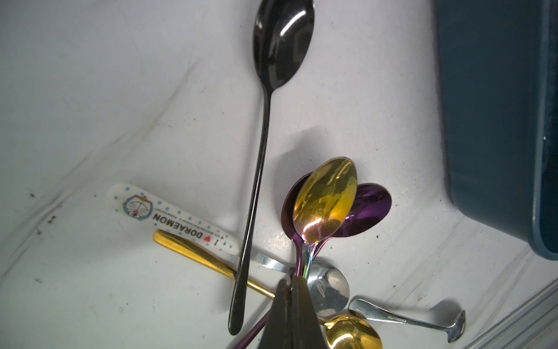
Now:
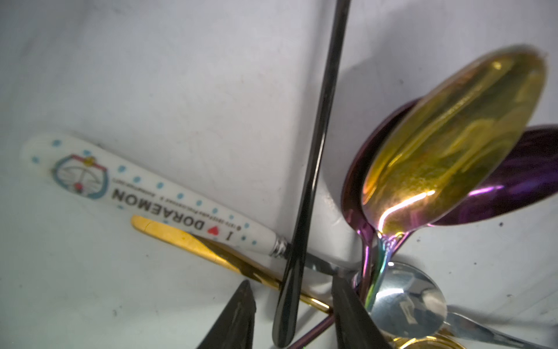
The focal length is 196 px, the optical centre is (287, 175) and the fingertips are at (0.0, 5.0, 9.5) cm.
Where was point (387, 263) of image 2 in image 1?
[311, 262]
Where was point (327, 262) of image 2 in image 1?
[278, 262]
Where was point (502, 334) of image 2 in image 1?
[392, 313]
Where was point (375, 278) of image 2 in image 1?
[305, 273]
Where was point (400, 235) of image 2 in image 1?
[316, 243]
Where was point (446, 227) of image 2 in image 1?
[344, 238]
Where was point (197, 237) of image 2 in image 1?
[195, 245]
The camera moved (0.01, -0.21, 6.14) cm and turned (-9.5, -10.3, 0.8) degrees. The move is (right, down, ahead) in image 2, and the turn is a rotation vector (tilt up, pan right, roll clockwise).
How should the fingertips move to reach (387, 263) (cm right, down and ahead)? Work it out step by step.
Match in image 1: (311, 262)
Lens distortion: small
With the camera's turn undone = (311, 262) rotated by (9.5, 10.3, -0.8) degrees = (347, 227)
Shift in x = 347 − 387 = -40 px
Pixels from centre = 347 − 287 = 60 px
Depth = (focal length × move right − pixels from centre × move ahead) / shift = (196 × 0.01 − 60 × 6.14) / (-40) = (1.96 − 368.4) / (-40) = -366.44 / (-40) = 9.2 cm
Right of the camera ≈ 4.6 cm
Down from the camera ≈ 3.9 cm
From the fingertips = (right, down, depth) − fingertips = (4.6, 3.9, 9.2) − (0.0, 5.0, 9.5) = (4.6, -1.1, -0.3) cm
Would closing now pinch that exact spot? maybe
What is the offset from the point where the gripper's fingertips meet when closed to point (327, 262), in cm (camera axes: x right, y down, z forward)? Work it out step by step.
Match in image 1: (278, 262)
Lens distortion: small, but non-square pixels can throw off triangulation
Depth ≈ 9.4 cm
Right of the camera ≈ 1.9 cm
Down from the camera ≈ 3.9 cm
From the fingertips = (right, down, depth) − fingertips = (1.9, 3.9, 9.4) − (0.0, 5.0, 9.5) = (1.9, -1.1, -0.1) cm
Would closing now pinch that exact spot? maybe
